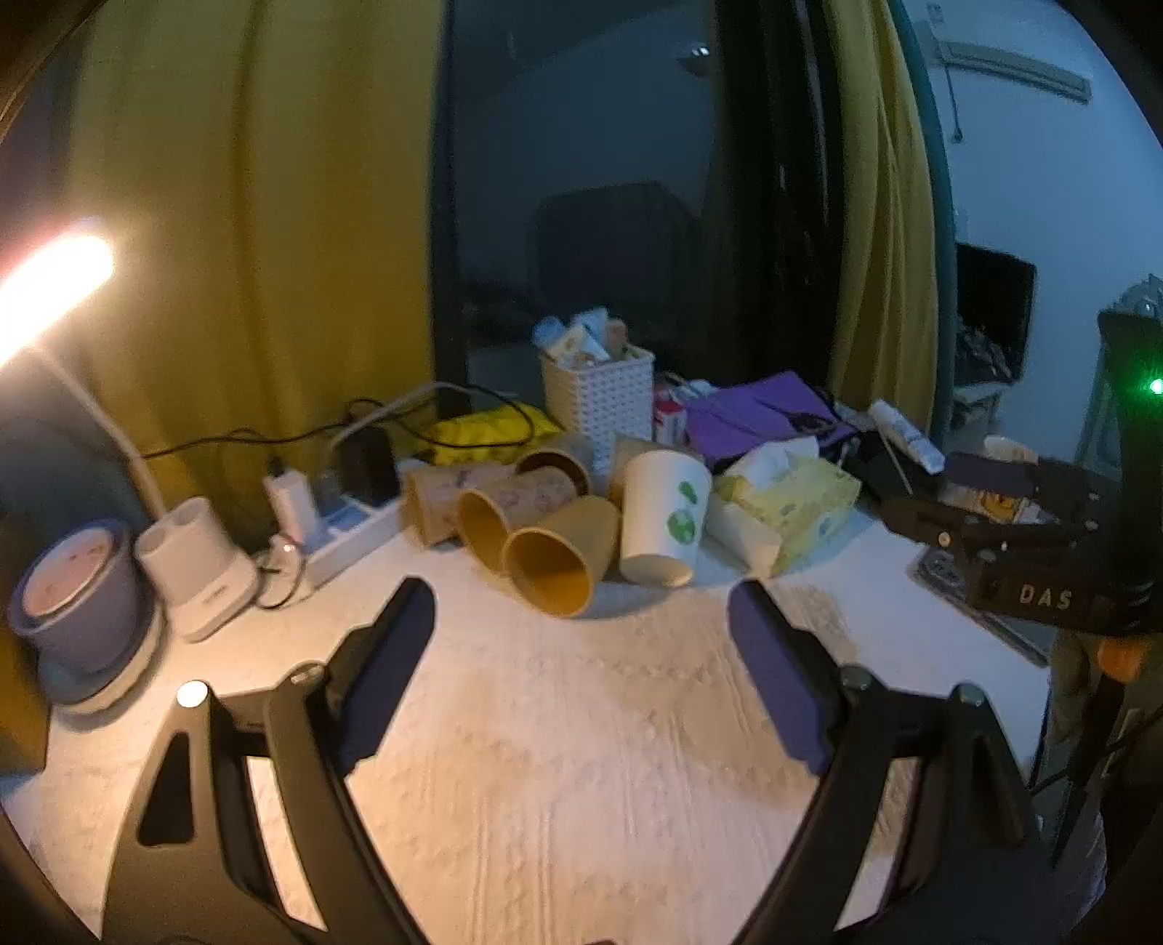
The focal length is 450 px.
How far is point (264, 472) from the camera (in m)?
0.328
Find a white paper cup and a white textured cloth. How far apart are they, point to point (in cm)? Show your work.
White paper cup: pixel (668, 487), depth ≈ 31.3 cm
White textured cloth: pixel (587, 779), depth ≈ 19.5 cm
Difference in the image plane ≈ 16.3 cm
Depth difference = 31.3 - 19.5 = 11.8 cm
Total distance = √(difference in the image plane² + depth difference²) = √(16.3² + 11.8²) = 20.1 cm
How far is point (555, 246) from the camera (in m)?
0.593
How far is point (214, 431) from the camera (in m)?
0.295
